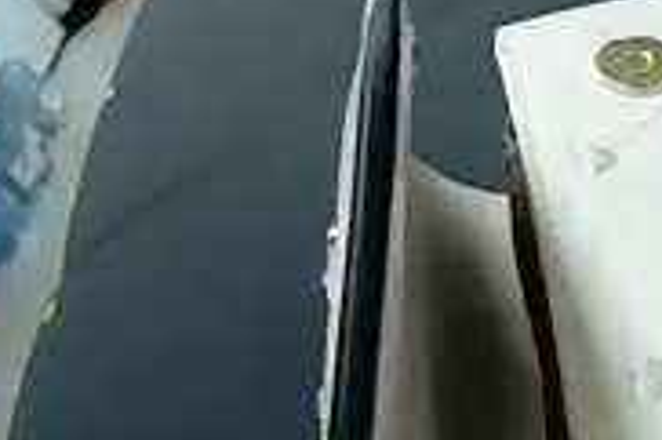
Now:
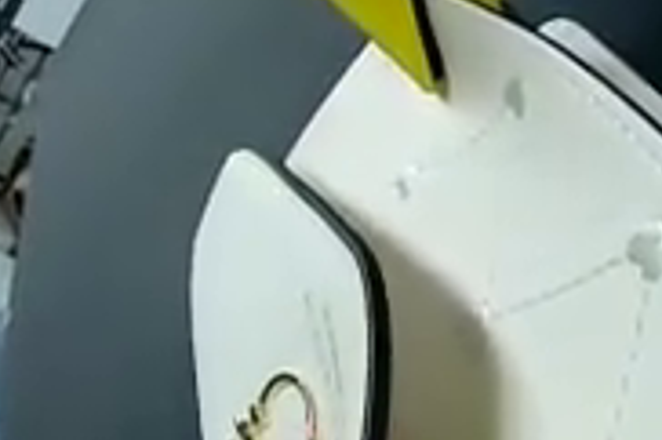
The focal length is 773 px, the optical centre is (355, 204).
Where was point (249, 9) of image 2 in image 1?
out of view
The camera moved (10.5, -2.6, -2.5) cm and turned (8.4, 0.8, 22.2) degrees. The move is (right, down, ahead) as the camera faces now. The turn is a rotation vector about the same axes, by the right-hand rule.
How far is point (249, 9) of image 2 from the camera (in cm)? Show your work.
Match in image 1: out of view, so can't triangulate
Estimated depth ≈ 48.1 cm
